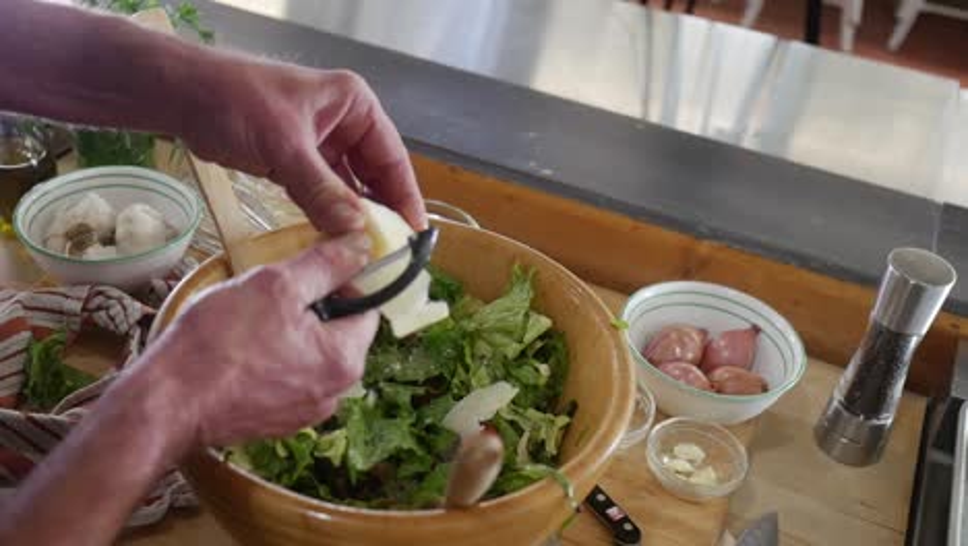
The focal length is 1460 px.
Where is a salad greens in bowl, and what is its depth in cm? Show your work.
Location: (422, 398)
Edges: (269, 480), (563, 340)
Span in pixels = sqrt((563 - 269)**2 + (480 - 340)**2) = 326 px
Physical span ~ 23.1 cm
Distance from the camera = focal length * physical span / span in pixels = 1460 * 23.1 / 326 = 103.5 cm
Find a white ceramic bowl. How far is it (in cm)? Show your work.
Location: (118, 197)
Edges: (15, 228), (201, 216)
Span in pixels = sqrt((201 - 15)**2 + (228 - 216)**2) = 186 px
Physical span ~ 15.2 cm
Distance from the camera = focal length * physical span / span in pixels = 1460 * 15.2 / 186 = 119.3 cm
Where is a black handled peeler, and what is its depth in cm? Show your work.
Location: (389, 290)
Edges: (319, 319), (437, 234)
Span in pixels = sqrt((437 - 319)**2 + (319 - 234)**2) = 145 px
Physical span ~ 9.1 cm
Distance from the camera = focal length * physical span / span in pixels = 1460 * 9.1 / 145 = 91.6 cm
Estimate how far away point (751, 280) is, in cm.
130.3
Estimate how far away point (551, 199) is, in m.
1.337
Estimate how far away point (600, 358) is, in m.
1.040
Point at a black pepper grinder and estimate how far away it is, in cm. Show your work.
Location: (884, 356)
Edges: (840, 462), (929, 253)
Span in pixels = sqrt((929 - 840)**2 + (462 - 253)**2) = 227 px
Physical span ~ 17.8 cm
Distance from the camera = focal length * physical span / span in pixels = 1460 * 17.8 / 227 = 114.5 cm
